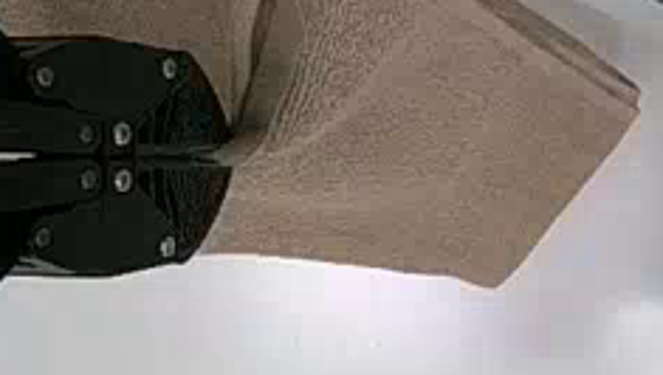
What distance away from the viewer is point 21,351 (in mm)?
393

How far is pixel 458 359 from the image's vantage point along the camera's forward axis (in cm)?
51.4

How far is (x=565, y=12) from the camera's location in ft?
1.146

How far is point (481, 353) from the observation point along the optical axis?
519 millimetres

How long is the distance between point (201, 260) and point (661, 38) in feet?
1.082

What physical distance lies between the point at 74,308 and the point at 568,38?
323 millimetres

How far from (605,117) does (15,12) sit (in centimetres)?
30.4

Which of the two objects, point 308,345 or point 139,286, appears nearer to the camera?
point 139,286

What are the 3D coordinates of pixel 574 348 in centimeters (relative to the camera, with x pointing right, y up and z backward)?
(22.8, -15.2, -55.4)

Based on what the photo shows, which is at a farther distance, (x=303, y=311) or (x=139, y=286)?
(x=303, y=311)

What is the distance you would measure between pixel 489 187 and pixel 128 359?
0.827 feet

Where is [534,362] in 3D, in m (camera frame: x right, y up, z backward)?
(0.186, -0.161, -0.548)

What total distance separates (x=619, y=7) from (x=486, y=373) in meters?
0.335

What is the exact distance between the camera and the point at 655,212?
475mm

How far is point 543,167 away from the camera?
1.188 ft

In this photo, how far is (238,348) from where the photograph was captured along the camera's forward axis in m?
0.439

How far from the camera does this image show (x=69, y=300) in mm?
381

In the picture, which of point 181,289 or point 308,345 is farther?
point 308,345

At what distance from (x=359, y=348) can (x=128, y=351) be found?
0.523ft

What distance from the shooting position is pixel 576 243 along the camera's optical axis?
0.470 m

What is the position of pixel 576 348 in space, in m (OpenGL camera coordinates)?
(0.231, -0.153, -0.557)
